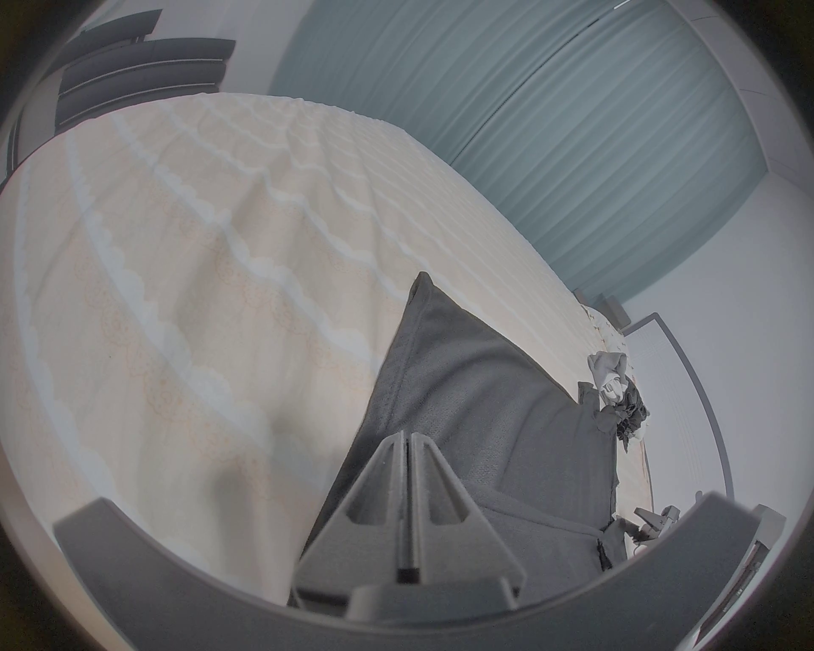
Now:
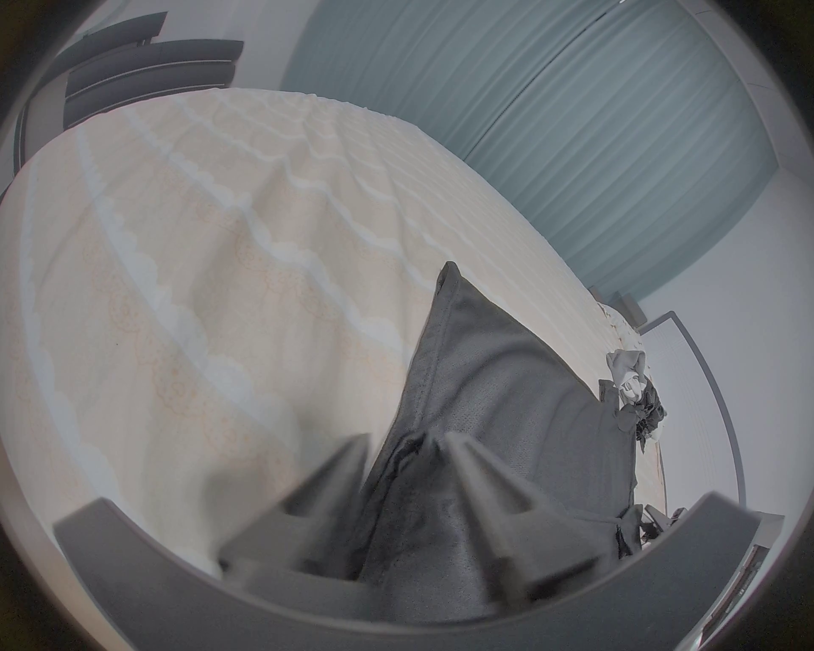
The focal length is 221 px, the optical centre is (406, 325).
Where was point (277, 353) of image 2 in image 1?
[253, 364]
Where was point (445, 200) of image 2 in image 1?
[426, 207]
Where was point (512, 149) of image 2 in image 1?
[498, 153]
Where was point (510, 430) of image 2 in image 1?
[477, 434]
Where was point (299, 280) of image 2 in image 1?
[275, 295]
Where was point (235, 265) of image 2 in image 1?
[215, 282]
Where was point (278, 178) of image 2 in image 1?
[258, 191]
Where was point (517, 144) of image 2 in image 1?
[504, 148]
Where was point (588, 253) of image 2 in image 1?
[572, 256]
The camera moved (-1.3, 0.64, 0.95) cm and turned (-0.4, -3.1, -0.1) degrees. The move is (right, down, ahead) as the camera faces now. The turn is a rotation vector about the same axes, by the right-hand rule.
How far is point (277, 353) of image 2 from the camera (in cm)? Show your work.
Same point in image 1: (253, 364)
Lens distortion: too large to triangulate
Estimated depth ≈ 9.6 cm
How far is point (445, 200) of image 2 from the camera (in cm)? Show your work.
Same point in image 1: (426, 207)
Lens distortion: too large to triangulate
Estimated depth ≈ 35.6 cm
